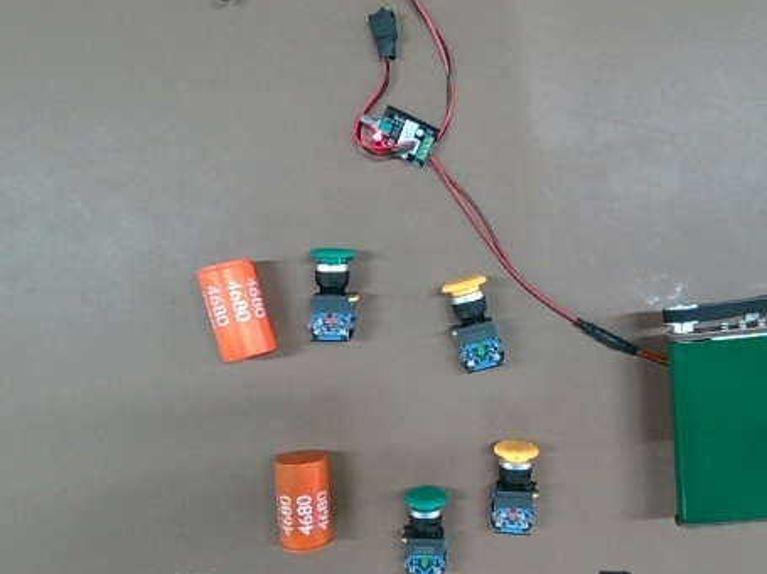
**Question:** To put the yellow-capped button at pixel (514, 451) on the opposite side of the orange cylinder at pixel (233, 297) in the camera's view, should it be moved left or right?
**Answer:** left

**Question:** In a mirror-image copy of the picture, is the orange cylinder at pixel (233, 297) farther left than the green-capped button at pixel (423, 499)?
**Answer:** no

